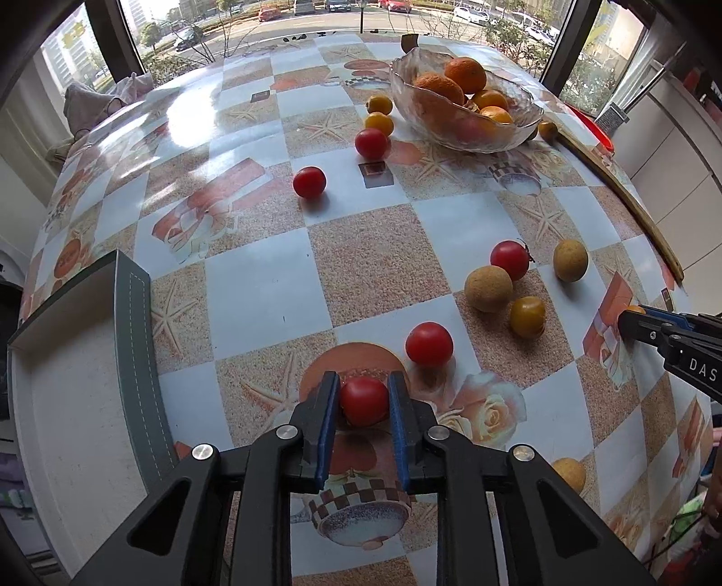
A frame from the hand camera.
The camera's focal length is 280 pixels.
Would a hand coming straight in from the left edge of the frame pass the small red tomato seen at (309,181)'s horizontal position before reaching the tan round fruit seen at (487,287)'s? Yes
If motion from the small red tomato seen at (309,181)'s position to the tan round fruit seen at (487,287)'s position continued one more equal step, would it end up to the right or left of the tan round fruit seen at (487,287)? Right
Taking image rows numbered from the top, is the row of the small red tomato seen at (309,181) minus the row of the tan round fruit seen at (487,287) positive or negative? Negative
